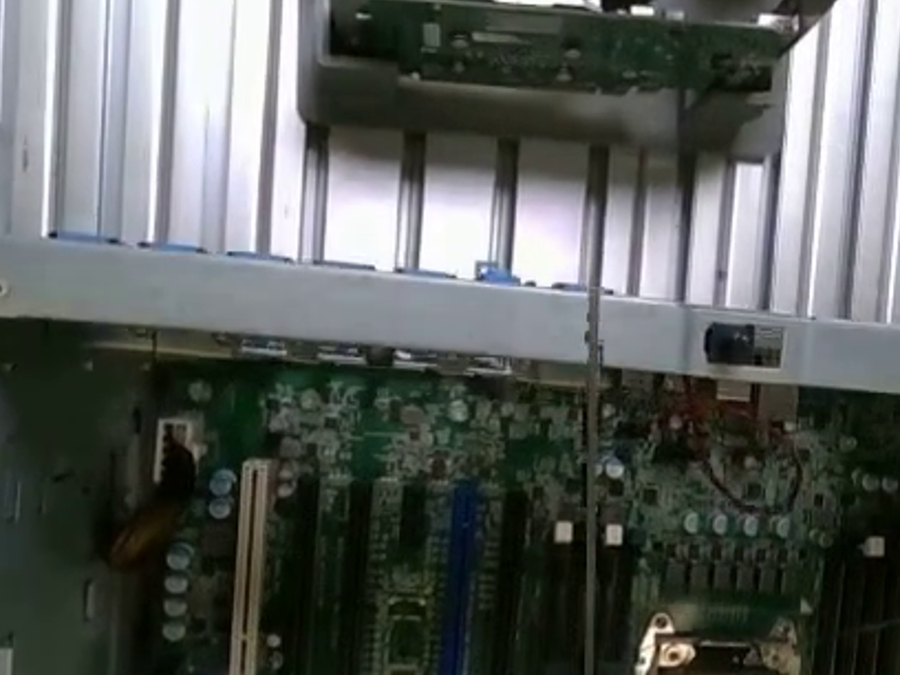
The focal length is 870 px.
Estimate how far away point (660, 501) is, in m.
0.365
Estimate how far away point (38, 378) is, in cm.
22.3
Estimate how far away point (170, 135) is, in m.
0.343
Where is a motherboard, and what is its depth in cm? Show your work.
Pixel: (367, 576)
Edge pixels: (152, 586), (813, 606)
Span in the image = √((813 − 152)² + (606 − 586)²) = 661 px
Real span ≈ 27.6 cm
Depth = focal length × real span ÷ span in the image = 870 × 27.6 ÷ 661 = 36.3 cm
